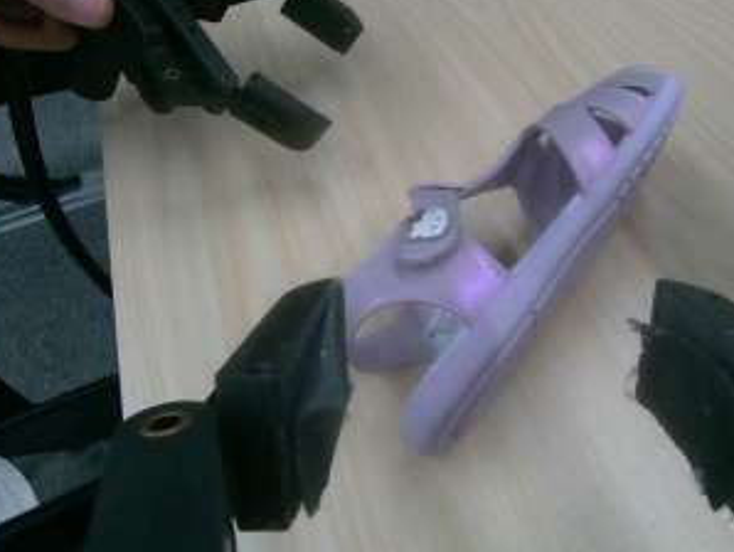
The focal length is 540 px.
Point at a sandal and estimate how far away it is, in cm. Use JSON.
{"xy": [471, 304], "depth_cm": 16.4}
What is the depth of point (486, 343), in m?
0.16
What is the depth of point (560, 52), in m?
0.31
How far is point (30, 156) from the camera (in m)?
0.31
